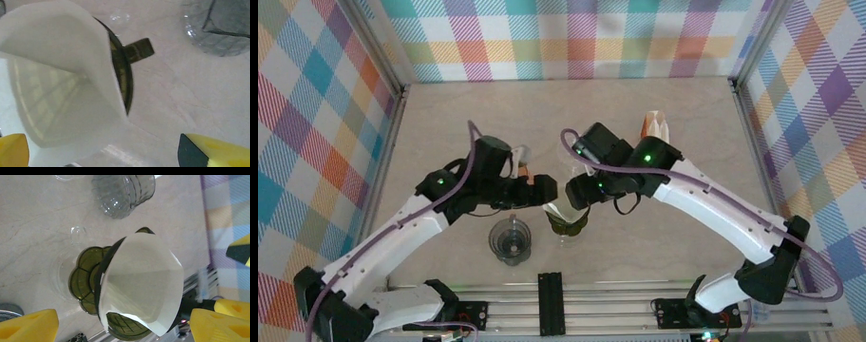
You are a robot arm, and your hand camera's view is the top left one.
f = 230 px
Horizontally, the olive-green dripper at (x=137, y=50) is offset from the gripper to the right.
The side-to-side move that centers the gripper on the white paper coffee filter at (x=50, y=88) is 4 cm to the left.
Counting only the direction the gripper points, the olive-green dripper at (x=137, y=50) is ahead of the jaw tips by 8 cm.
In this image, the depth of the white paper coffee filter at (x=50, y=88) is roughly 19 cm.
